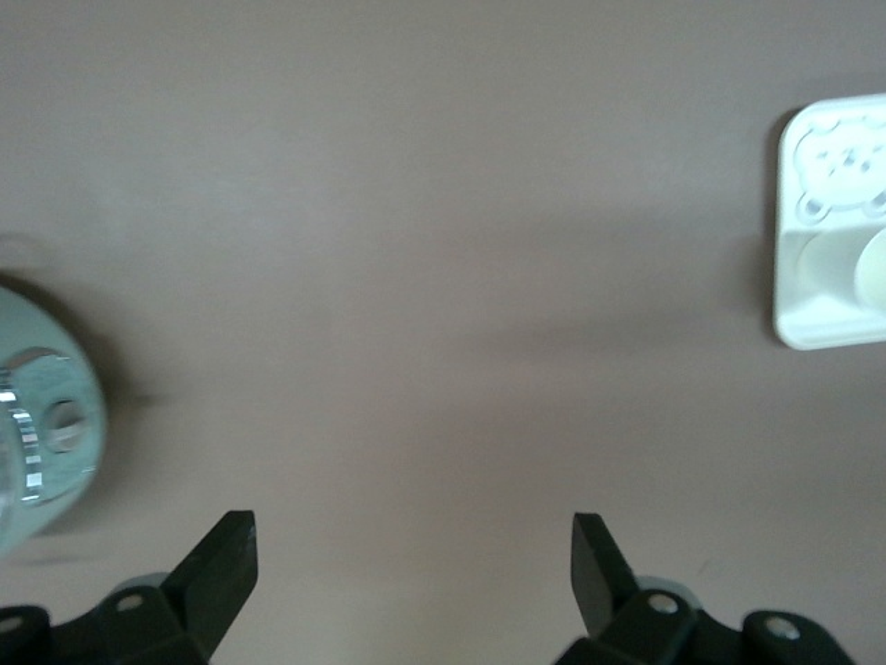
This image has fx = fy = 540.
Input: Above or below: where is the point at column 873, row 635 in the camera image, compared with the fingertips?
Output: below
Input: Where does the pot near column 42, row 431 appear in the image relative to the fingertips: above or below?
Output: above
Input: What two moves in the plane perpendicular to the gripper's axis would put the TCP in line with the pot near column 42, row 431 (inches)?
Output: 11.5 inches to the left and 1.1 inches down
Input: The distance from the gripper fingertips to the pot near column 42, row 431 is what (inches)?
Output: 14.7 inches
